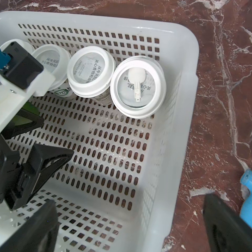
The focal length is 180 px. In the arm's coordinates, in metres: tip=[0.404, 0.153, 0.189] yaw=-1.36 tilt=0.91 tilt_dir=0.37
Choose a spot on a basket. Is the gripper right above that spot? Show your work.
Basket: at (187, 112)
Spot straight below the gripper: (155, 195)
Offset right in the image ≈ 0.043 m
Offset up in the image ≈ 0.072 m
Image right, in the arm's axes = (cos(yaw), sin(yaw)) = (cos(-1.36), sin(-1.36)) = (0.209, -0.978)
Image up, in the arm's axes = (-sin(yaw), cos(yaw)) = (0.978, 0.209)
Move = offset right × image right + offset up × image up = 0.043 × (0.209, -0.978) + 0.072 × (0.978, 0.209) = (0.079, -0.027) m
New position = tip + move = (0.404, 0.153) + (0.079, -0.027) = (0.483, 0.126) m
Length of the move = √(0.079² + (-0.027)²) = 0.083 m
Lined up (within 0.02 m)? 0.083 ≥ 0.02, so no
